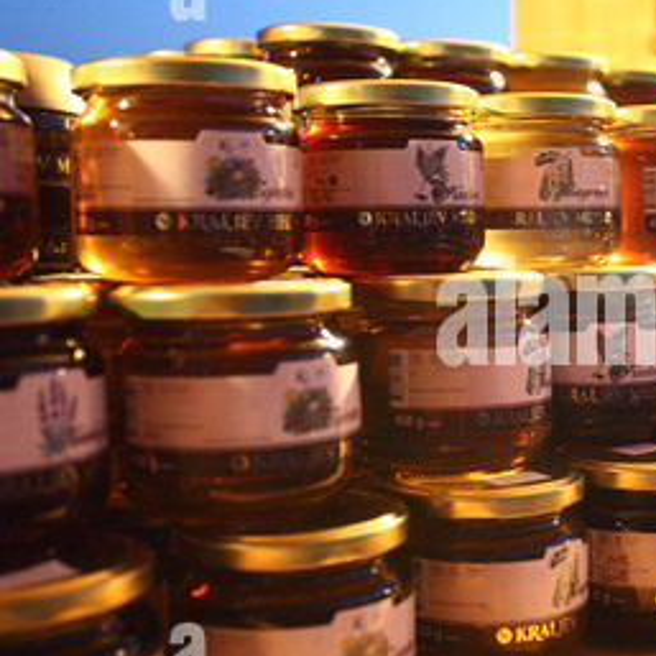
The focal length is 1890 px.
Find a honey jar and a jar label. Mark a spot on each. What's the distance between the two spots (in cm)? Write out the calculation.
Honey jar: pixel (236, 399), depth ≈ 67.5 cm
Jar label: pixel (190, 177), depth ≈ 70.1 cm
Offset across the image ≈ 8.5 cm
Depth offset = 70.1 - 67.5 = 2.6 cm
Total distance = √(offset across the image² + depth offset²) = √(8.5² + 2.6²) = 8.9 cm
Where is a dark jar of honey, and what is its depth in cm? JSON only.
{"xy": [299, 611], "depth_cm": 67.6}
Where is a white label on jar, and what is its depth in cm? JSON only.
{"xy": [246, 409], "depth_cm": 67.6}
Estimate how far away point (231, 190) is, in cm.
71.0
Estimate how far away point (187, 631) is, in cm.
68.5
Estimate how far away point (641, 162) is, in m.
0.895
